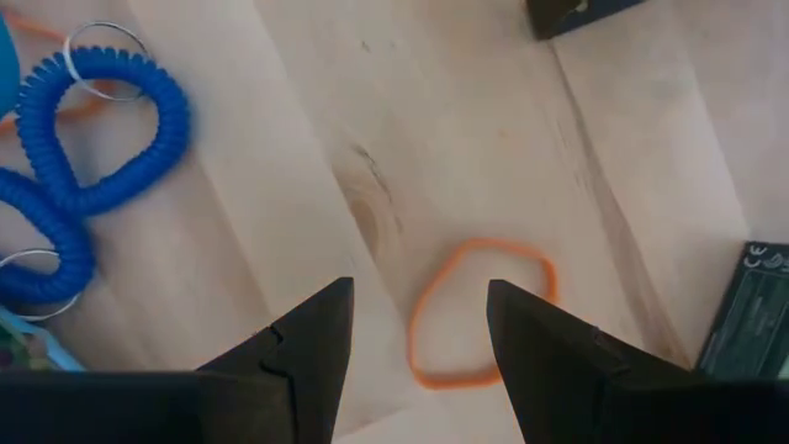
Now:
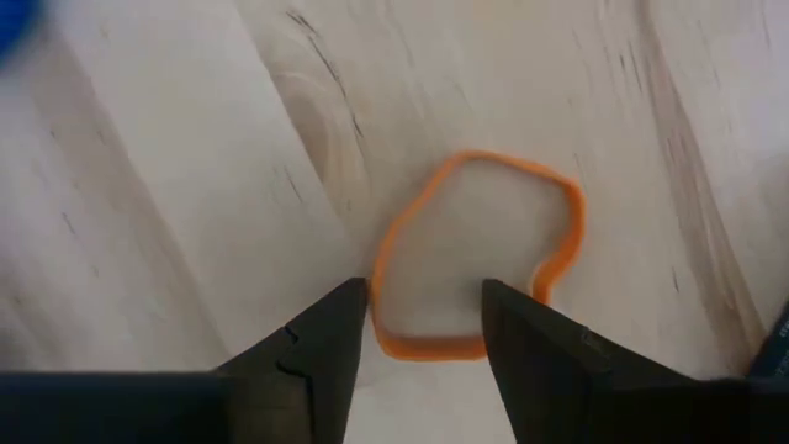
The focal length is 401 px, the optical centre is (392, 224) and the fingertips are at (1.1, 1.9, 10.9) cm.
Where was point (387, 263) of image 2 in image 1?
[421, 318]
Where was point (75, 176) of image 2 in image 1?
[198, 255]
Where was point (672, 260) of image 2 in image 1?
[619, 312]
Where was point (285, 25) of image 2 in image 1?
[352, 155]
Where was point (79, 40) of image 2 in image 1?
[211, 164]
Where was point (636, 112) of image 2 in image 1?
[589, 213]
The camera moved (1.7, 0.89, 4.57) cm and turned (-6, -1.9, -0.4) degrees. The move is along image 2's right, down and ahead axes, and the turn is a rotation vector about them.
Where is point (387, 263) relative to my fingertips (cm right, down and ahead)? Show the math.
Match in image 1: (421, 318)
Lens distortion: small
With the camera's turn undone = (421, 318) rotated by (6, 1.9, 0.4) degrees = (433, 275)
Disparity in x = 433 - 387 = 46 px
Pixels from centre = 433 - 392 = 41 px
Depth = (focal length * move right - pixels from centre * move ahead) / disparity = (401 * 1.7 - 41 * 4.57) / 46 = (681.7 - 187.37) / 46 = 494.33 / 46 = 10.7 cm
Right of the camera = (x - centre x) * depth / focal length = (387 - 392) * 10.7 / 401 = -0.1 cm
Down from the camera = (y - centre y) * depth / focal length = (263 - 224) * 10.7 / 401 = 1.0 cm
From the fingertips = (right, down, depth) - fingertips = (-0.1, 1.0, 10.7) - (1.1, 1.9, 10.9) = (-1.2, -0.9, -0.2) cm
Between the fingers? yes
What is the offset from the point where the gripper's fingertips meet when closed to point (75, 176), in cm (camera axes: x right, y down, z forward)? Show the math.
Match in image 1: (198, 255)
Lens distortion: small
With the camera's turn undone = (198, 255) rotated by (6, 1.9, 0.4) degrees = (215, 212)
Disparity in x = 215 - 75 = 140 px
Pixels from centre = 215 - 392 = -177 px
Depth = (focal length * move right - pixels from centre * move ahead) / disparity = (401 * 1.7 - (-177) * 4.57) / 140 = (681.7 - (-808.89)) / 140 = 1490.59 / 140 = 10.6 cm
Right of the camera = (x - centre x) * depth / focal length = (75 - 392) * 10.6 / 401 = -8.4 cm
Down from the camera = (y - centre y) * depth / focal length = (176 - 224) * 10.6 / 401 = -1.3 cm
From the fingertips = (right, down, depth) - fingertips = (-8.4, -1.3, 10.6) - (1.1, 1.9, 10.9) = (-9.5, -3.2, -0.3) cm
Between the fingers? no
